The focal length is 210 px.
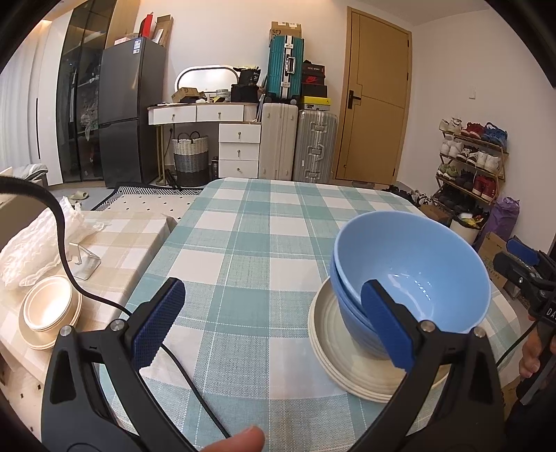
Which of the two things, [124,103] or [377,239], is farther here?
[124,103]

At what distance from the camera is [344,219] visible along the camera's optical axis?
605 millimetres

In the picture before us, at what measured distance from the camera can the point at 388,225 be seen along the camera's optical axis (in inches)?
10.77

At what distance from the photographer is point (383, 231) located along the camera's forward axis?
0.896 ft

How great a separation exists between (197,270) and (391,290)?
328 mm

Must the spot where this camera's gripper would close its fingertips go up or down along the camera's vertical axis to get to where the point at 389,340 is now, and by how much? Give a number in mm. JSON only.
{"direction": "down", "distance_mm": 21}

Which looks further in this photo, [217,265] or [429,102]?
[429,102]

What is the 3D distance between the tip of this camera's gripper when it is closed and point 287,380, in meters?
0.18

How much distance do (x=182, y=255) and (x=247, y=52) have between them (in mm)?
2739

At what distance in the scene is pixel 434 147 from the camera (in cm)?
216.7

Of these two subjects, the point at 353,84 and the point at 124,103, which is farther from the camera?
the point at 353,84

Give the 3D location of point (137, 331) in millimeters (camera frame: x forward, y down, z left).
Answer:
(62, 44, 53)

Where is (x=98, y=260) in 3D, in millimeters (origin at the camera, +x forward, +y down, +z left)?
(468, 125, 516)

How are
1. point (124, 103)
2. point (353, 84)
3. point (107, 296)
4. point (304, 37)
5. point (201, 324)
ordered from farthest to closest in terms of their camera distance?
point (353, 84), point (304, 37), point (124, 103), point (107, 296), point (201, 324)

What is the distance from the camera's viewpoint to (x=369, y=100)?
251.8 cm

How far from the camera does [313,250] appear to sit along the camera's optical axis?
0.46m

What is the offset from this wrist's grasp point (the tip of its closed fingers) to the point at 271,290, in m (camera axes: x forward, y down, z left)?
(0.216, 0.087, 0.002)

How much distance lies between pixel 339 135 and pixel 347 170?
54.6 cm

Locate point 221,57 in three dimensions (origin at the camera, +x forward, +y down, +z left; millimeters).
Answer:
(2077, -2020, 649)

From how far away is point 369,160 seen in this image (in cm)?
292.8

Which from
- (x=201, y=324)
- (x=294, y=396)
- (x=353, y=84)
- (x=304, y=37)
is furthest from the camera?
(x=353, y=84)

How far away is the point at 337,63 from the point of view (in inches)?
88.38

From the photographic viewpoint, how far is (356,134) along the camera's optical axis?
2.74 metres

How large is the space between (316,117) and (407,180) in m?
1.89

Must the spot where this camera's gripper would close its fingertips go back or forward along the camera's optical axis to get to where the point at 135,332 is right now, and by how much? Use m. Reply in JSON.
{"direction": "back", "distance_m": 0.069}

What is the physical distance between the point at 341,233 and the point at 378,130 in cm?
320.9

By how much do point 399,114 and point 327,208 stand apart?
3095 millimetres
